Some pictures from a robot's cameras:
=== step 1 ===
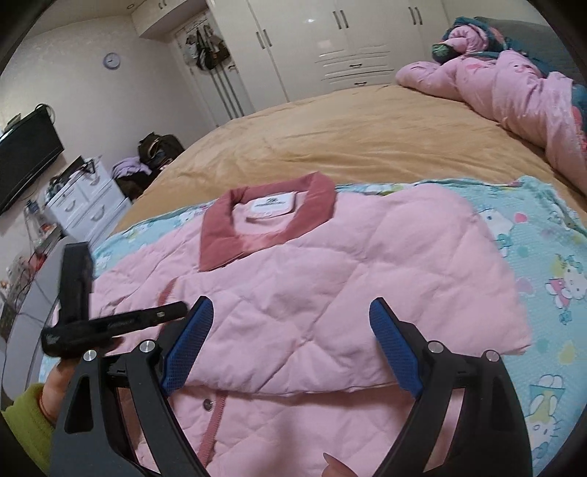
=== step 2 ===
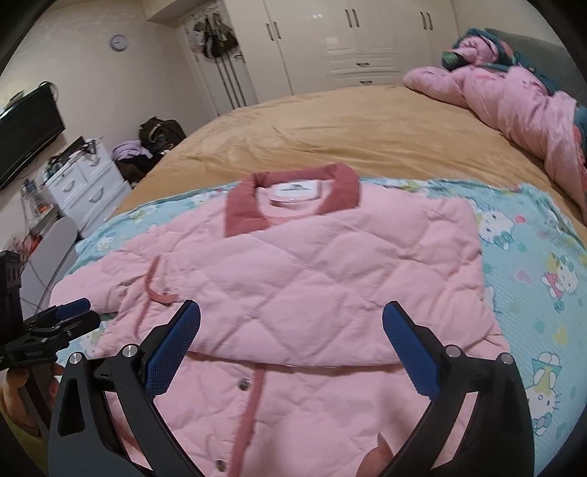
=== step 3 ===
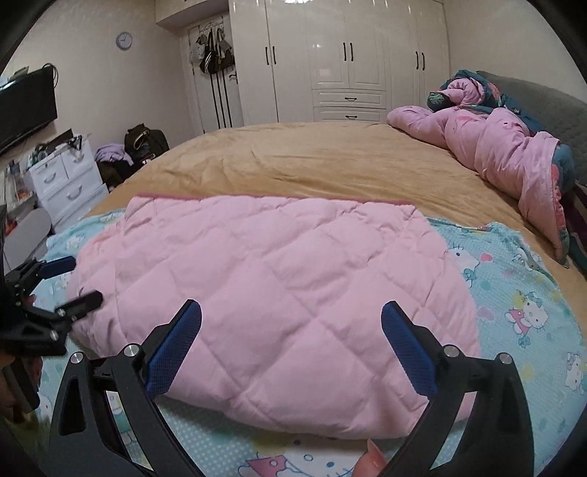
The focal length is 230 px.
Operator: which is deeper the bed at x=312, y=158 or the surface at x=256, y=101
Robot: surface at x=256, y=101
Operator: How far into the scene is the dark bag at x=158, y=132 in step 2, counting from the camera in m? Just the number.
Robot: 1.729
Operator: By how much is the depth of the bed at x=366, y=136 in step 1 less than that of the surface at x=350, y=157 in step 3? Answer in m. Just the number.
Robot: 0.170
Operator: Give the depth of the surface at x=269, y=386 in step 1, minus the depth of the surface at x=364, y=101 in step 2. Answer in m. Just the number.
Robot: -0.750
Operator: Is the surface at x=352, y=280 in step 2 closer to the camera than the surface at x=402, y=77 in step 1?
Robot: yes
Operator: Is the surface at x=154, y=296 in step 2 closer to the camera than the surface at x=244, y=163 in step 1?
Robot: yes
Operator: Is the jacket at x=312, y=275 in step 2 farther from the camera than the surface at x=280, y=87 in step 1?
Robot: no
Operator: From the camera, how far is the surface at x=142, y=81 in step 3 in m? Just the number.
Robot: 1.641
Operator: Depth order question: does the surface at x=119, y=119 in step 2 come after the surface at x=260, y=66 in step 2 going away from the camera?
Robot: no
